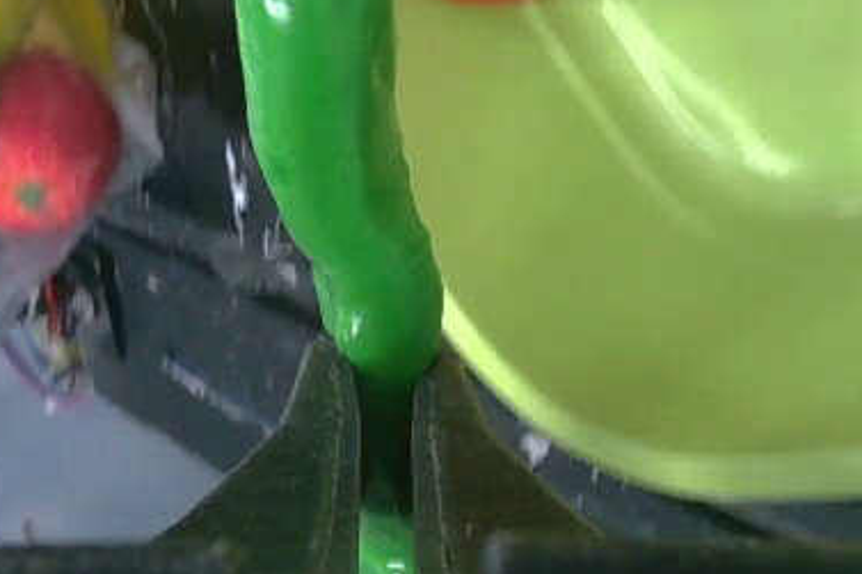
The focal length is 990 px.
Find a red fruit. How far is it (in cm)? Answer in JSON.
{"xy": [51, 152], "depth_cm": 36.0}
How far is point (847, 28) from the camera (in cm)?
20.9
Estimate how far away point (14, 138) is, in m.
0.35
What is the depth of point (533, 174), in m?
0.23
